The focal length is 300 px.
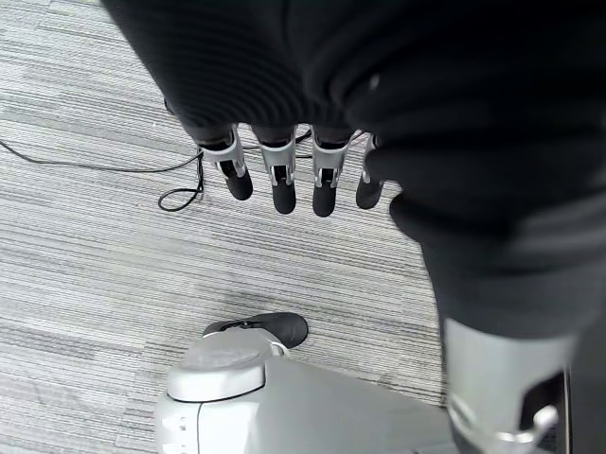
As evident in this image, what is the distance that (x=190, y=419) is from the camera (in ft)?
0.636

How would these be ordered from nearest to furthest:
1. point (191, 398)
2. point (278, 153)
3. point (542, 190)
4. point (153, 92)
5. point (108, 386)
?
point (542, 190) < point (278, 153) < point (191, 398) < point (108, 386) < point (153, 92)

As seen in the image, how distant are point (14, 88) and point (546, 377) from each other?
91.8 centimetres

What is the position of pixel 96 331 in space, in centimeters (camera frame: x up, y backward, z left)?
(-15.0, -50.8, 36.8)

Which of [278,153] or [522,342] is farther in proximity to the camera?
[278,153]

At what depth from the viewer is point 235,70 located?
0.227ft

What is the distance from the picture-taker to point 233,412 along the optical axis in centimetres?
19.4

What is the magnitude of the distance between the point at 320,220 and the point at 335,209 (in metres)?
0.040

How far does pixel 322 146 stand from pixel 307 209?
1.486ft

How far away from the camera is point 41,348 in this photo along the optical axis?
0.494 metres

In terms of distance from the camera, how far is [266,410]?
0.620 ft

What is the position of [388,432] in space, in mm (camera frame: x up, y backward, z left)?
(-100, -157, -42)

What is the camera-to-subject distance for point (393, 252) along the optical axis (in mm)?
586

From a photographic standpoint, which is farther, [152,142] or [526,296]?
[152,142]

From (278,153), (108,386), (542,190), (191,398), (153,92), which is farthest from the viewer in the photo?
(153,92)

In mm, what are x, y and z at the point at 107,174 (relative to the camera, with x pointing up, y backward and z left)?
(136, -571, 392)

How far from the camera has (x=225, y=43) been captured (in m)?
0.062

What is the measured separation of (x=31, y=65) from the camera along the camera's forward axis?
611mm

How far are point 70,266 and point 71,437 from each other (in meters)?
0.279

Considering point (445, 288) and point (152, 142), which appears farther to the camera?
point (152, 142)

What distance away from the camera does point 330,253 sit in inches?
22.59

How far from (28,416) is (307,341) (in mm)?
464

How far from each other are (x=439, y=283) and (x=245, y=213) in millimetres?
536
